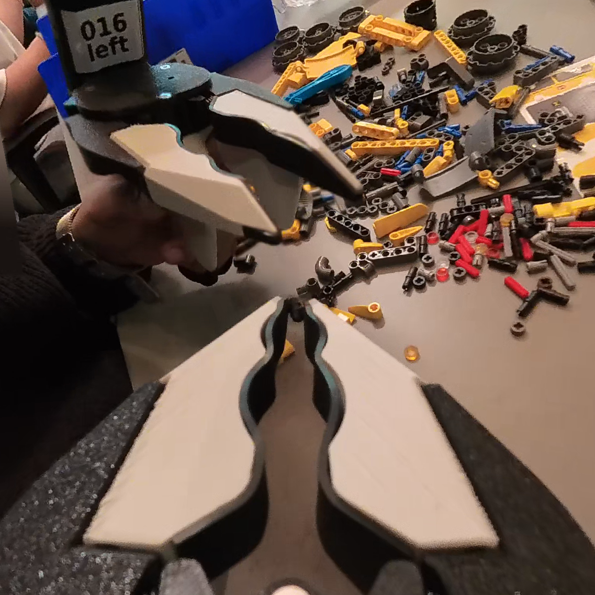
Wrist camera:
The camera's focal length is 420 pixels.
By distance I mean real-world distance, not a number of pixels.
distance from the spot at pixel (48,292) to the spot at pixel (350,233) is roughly 20.6 centimeters
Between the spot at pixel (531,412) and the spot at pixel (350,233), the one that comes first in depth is the spot at pixel (531,412).
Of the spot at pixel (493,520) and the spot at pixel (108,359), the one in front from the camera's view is the spot at pixel (493,520).
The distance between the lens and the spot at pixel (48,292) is 27.6 centimeters.
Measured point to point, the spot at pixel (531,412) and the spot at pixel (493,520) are 15.7 centimeters apart.
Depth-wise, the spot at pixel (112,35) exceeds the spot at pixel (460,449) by 15.9 centimeters.
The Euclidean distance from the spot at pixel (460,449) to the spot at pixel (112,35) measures 25.9 centimeters.
